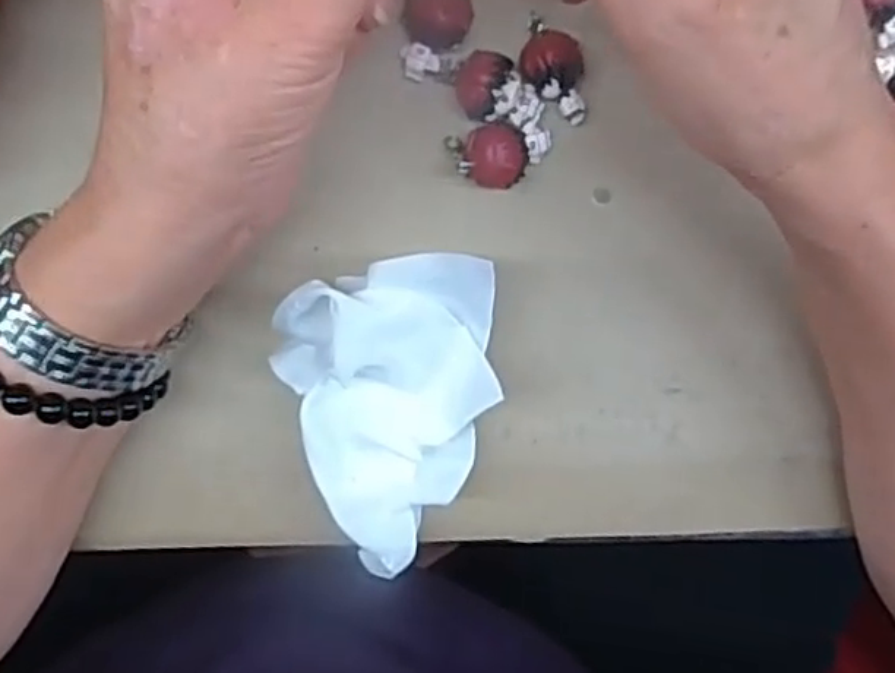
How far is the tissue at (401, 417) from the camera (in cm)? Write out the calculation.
Edges: (390, 258), (390, 579)
True span ≈ 9.9 cm
Apparent span = 579 - 258 = 321 px
Focal length ≈ 930 px
Distance from the camera = focal length * true span / apparent span = 930 * 9.9 / 321 = 28.7 cm
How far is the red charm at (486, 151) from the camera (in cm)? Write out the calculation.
Edges: (445, 148), (527, 148)
True span ≈ 2.6 cm
Apparent span = 527 - 445 = 82 px
Distance from the camera = focal length * true span / apparent span = 930 * 2.6 / 82 = 29.5 cm
